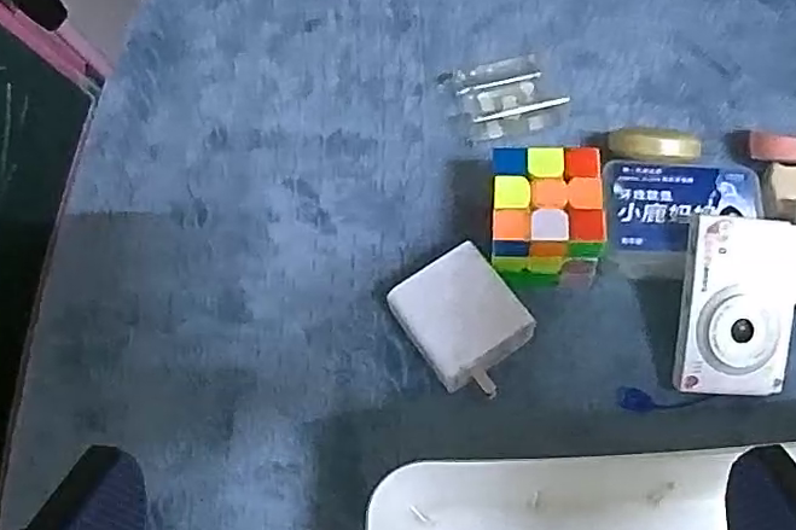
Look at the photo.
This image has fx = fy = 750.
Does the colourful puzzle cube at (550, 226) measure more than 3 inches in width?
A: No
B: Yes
A
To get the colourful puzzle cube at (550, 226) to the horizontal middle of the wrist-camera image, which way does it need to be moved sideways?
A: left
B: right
A
